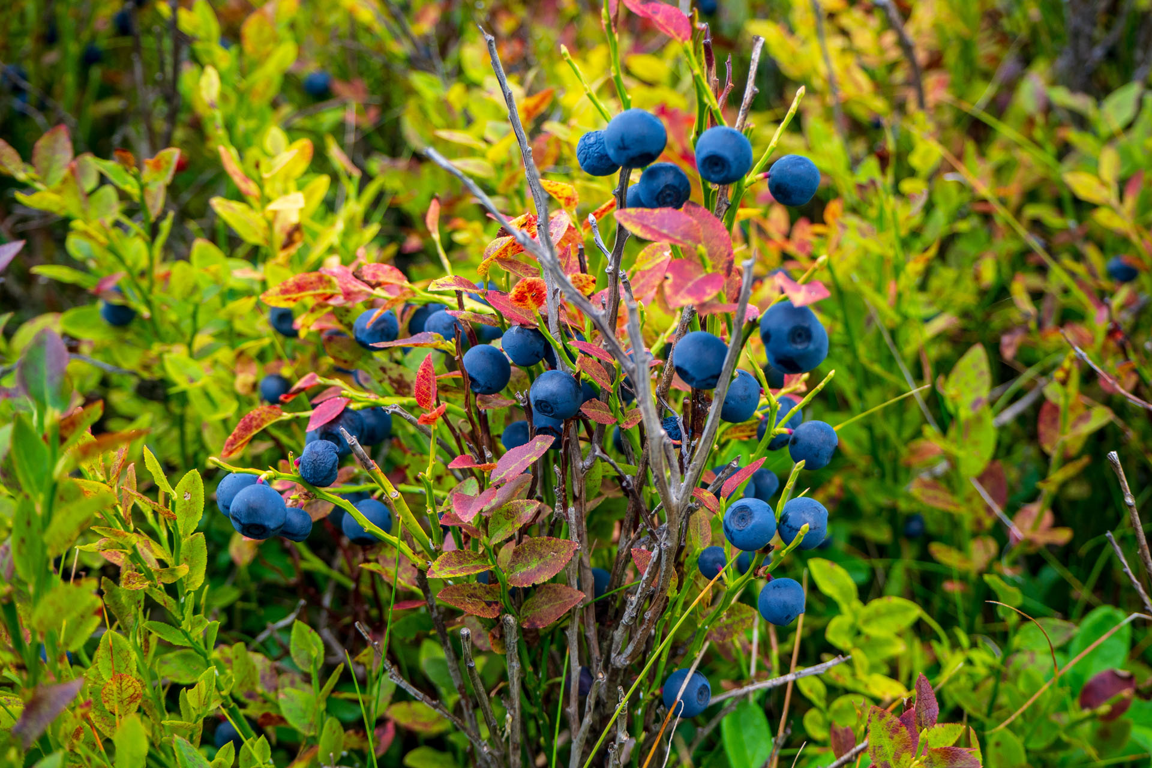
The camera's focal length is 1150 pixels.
- What's the 3D distance the green leaf @ (189, 502) to the speckled leaf @ (538, 560)?
Options: 11.6 cm | 1.1 cm | 2.5 cm | 5.3 cm
- 5.3 cm
- Any idea how wide the speckled leaf @ (538, 560) is?
- 0.7 cm
- Which one is deeper in the image, the green leaf @ (189, 502) or the blueberry @ (792, 338)?
Options: the green leaf | the blueberry
- the green leaf
- Depth estimate for the red leaf @ (660, 225), please.
Options: 28.3 cm | 55.2 cm | 14.5 cm
- 14.5 cm
